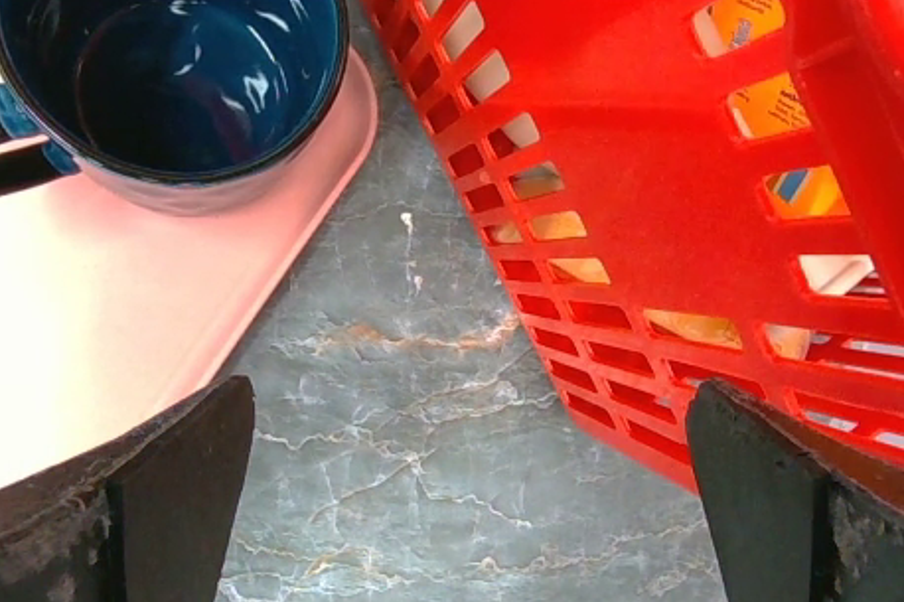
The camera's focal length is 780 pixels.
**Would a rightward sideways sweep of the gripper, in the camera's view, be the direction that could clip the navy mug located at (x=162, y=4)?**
No.

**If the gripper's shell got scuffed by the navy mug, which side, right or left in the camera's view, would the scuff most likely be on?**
Left.

